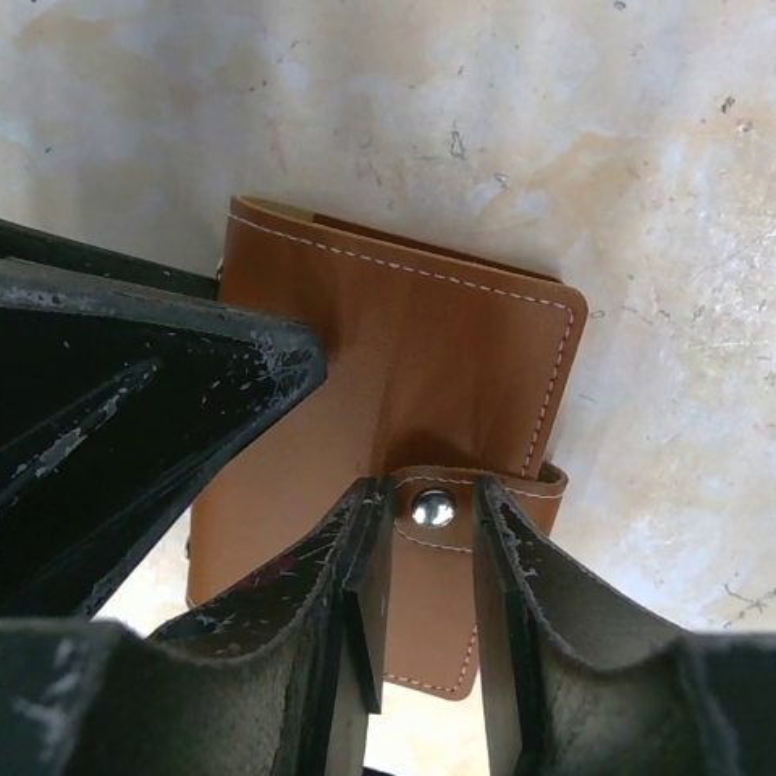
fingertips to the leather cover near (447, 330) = 3.4 cm.
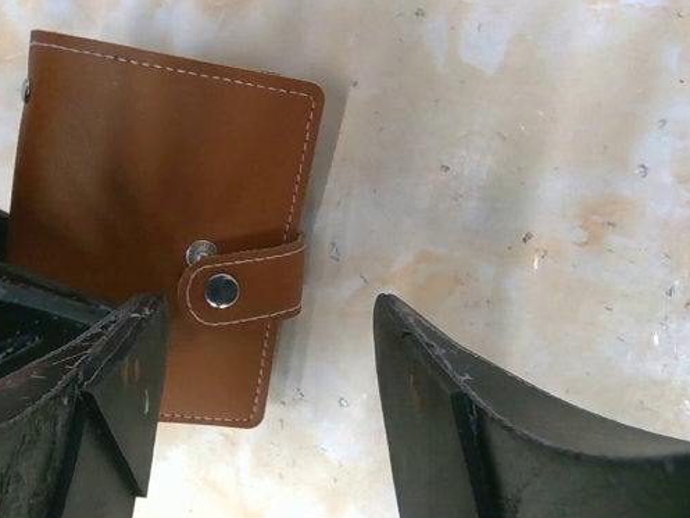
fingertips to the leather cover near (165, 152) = 4.9 cm.
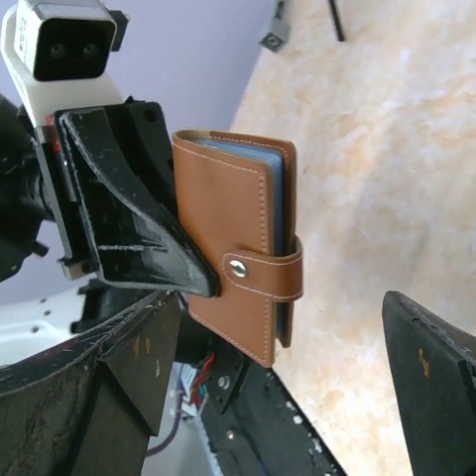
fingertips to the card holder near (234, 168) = 6.4 cm.
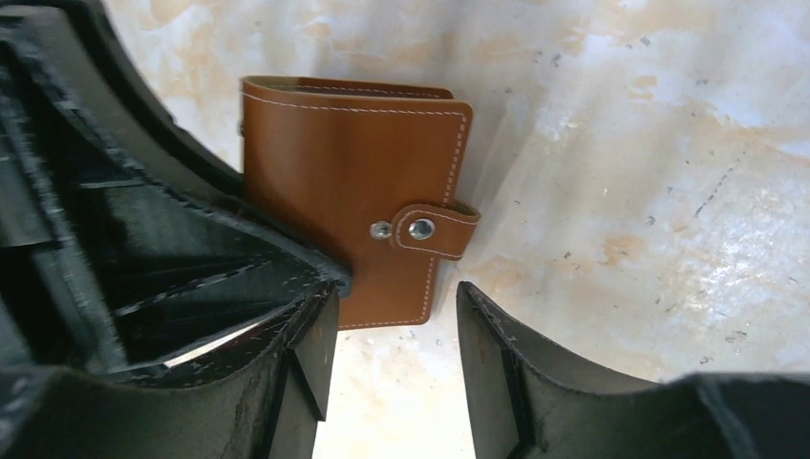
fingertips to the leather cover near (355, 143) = 5.3 cm.
